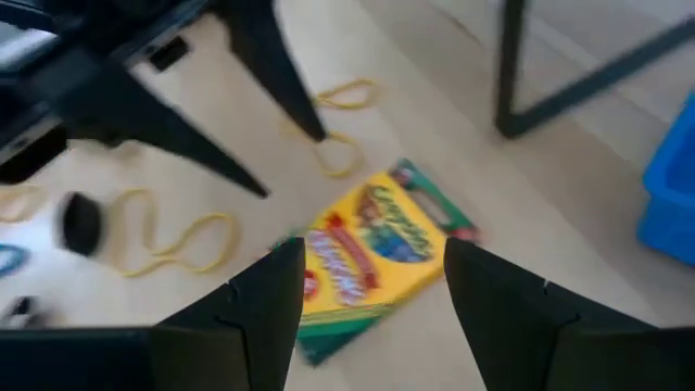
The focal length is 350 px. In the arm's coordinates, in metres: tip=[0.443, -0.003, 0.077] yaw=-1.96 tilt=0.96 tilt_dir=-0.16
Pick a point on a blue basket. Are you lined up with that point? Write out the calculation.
Blue basket: at (667, 224)
Going straight down, the gripper lands at: (419, 319)
Offset right in the picture: about 0.107 m
Offset up in the picture: about 0.023 m
Picture right, in the arm's axes = (cos(yaw), sin(yaw)) = (cos(-1.96), sin(-1.96)) = (-0.379, -0.925)
Picture up, in the arm's axes = (-sin(yaw), cos(yaw)) = (0.925, -0.379)
Move = offset right * picture right + offset up * picture up = 0.107 * (-0.379, -0.925) + 0.023 * (0.925, -0.379) = (-0.019, -0.108) m
New position = tip + move = (0.443, -0.003) + (-0.019, -0.108) = (0.424, -0.111) m
Length of the move = sqrt((-0.019)^2 + (-0.108)^2) = 0.110 m
Lined up (within 0.02 m)? 0.110 >= 0.02, so no
